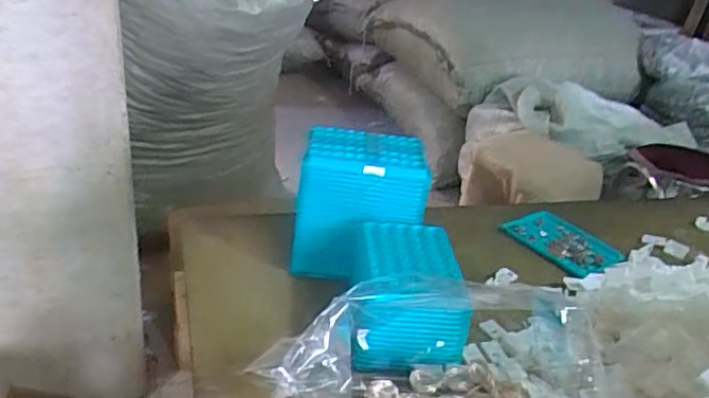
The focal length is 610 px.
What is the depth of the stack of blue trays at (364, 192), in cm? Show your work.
Endpoints: (342, 127), (342, 278)
Actual size ≈ 16.0 cm
Apparent size = 278 - 127 = 151 px
Distance = focal length · actual size / apparent size = 610 · 16.0 / 151 = 64.6 cm
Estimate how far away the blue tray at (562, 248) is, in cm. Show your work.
Endpoints: (499, 225), (625, 257)
Actual size ≈ 16.3 cm
Apparent size = √((625 - 499)² + (257 - 225)²) = 130 px
Distance = focal length · actual size / apparent size = 610 · 16.3 / 130 = 76.5 cm
